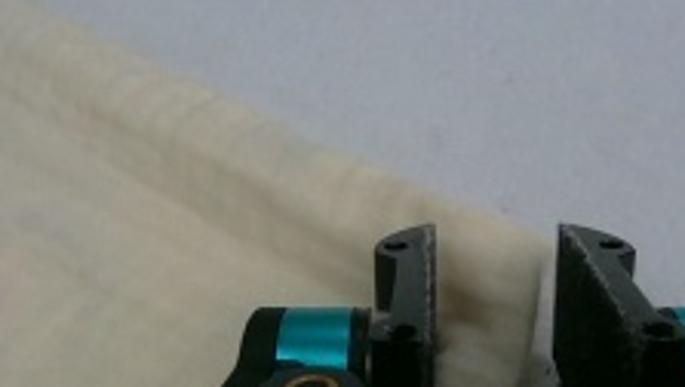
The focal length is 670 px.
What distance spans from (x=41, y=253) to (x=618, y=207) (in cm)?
10.8

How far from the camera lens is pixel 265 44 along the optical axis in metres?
0.16

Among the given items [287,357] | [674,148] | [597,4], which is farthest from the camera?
[597,4]

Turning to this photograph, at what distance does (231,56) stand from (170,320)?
0.06m

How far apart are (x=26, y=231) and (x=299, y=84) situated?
61mm

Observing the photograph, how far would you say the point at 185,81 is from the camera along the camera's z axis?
0.14 metres

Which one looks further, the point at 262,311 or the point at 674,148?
the point at 674,148

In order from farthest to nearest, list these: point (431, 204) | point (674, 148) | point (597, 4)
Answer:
point (597, 4) → point (674, 148) → point (431, 204)

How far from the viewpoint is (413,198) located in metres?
0.10

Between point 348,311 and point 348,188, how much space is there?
1.29 inches

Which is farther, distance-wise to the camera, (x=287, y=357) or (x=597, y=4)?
(x=597, y=4)

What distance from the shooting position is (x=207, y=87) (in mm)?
147

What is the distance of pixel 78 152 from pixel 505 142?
0.282 feet

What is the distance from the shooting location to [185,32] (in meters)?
0.16

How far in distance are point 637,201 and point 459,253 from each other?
45mm

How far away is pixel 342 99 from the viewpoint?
14.4 cm

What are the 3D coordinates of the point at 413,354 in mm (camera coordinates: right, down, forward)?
(7, 17, 68)

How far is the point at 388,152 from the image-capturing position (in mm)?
134

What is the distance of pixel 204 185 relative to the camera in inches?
4.65

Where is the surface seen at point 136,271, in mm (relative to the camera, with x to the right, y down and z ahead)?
(-37, 14, 126)

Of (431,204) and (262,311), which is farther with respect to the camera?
(431,204)

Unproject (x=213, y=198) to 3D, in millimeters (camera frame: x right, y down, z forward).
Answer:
(-21, 1, 117)

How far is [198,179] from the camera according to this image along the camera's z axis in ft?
0.39
